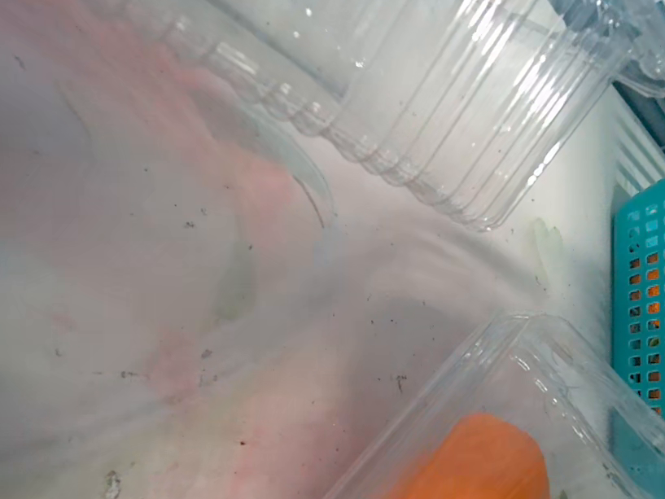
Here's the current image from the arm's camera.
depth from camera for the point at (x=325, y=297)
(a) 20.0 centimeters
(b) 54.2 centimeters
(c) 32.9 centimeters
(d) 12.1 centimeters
(a)
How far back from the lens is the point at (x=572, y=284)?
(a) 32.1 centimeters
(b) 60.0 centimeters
(a)
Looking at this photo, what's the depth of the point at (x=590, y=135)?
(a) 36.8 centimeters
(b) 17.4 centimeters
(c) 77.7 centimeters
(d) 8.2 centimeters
(a)
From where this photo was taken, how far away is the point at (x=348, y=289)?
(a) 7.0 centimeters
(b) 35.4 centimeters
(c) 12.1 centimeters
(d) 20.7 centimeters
(d)
